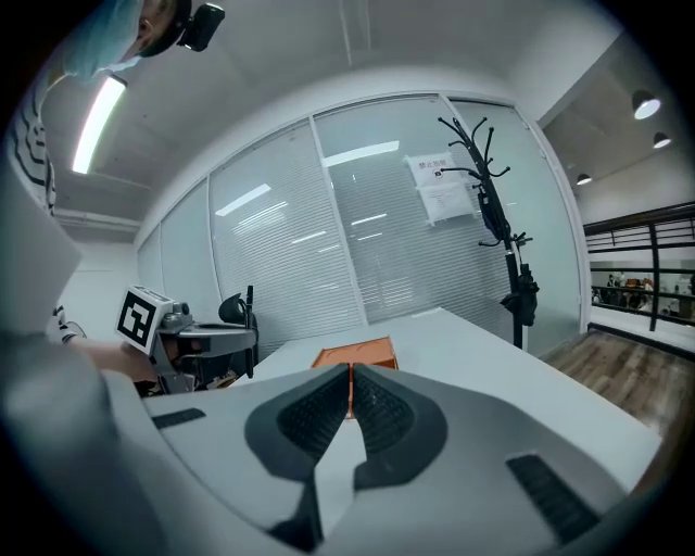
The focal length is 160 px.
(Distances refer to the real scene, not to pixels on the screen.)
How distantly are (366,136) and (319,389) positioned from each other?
1385 millimetres

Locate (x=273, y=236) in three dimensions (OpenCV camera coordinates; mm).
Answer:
(-524, -312, 1049)

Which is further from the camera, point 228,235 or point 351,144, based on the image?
point 228,235

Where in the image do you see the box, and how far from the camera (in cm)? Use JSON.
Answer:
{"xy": [355, 353], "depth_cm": 48.2}

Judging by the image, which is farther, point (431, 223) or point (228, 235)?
point (228, 235)

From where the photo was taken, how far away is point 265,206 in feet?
3.457

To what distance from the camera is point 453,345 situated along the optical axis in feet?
1.523

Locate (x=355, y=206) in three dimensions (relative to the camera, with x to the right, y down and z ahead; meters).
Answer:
(0.039, -0.465, 0.968)

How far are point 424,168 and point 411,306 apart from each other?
88.1 centimetres

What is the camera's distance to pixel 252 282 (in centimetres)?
108.9

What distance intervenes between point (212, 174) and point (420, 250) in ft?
6.491

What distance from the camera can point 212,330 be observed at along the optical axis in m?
0.175

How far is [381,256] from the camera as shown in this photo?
0.957 m

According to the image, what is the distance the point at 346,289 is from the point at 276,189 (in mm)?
878

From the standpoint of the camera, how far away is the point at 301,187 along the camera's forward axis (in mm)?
1006

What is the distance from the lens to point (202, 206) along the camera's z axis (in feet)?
3.760

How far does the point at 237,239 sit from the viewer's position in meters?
1.103
